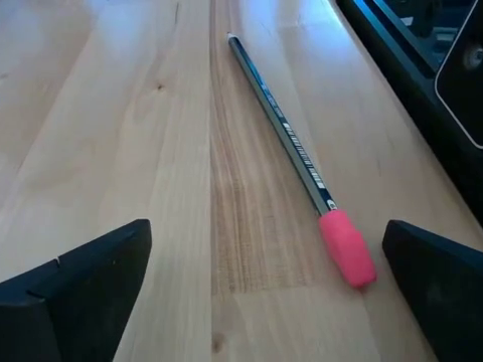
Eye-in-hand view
Measure the gap from the fingertips to the pencil located at [293, 159]. Answer in mm.
Something like 43 millimeters.
